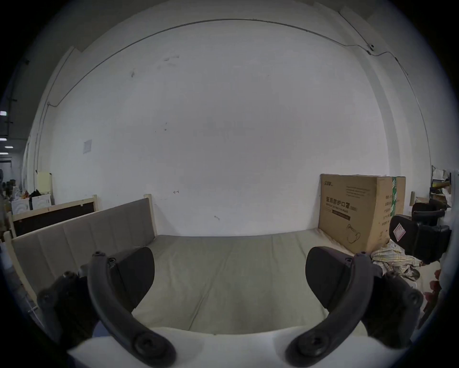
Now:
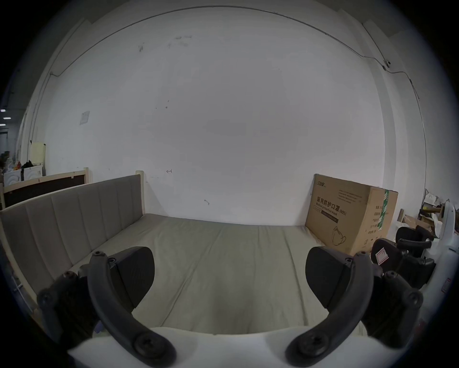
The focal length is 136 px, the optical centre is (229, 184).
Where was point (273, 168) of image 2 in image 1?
[277, 176]
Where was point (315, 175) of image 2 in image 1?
[321, 176]
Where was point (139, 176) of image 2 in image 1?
[147, 199]
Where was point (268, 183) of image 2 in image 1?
[275, 191]
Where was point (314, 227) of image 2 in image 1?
[327, 228]
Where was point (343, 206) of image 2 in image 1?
[353, 202]
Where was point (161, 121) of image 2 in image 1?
[163, 144]
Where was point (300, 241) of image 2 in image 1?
[314, 244]
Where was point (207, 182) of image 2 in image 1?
[215, 198]
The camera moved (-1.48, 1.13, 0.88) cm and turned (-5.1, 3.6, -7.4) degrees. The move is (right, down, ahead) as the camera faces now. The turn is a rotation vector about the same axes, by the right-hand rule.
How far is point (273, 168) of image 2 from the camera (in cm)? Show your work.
Match in image 1: (277, 176)
Lens distortion: small
Without the rotation = (277, 176) rotated by (5.1, -3.6, 7.4) degrees = (269, 170)
Shift in x = 269 - 273 = -4 px, too small to triangulate
Estimated depth: about 105.1 cm
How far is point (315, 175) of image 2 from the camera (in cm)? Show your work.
Match in image 1: (321, 176)
Lens distortion: too large to triangulate
Estimated depth: about 106.3 cm
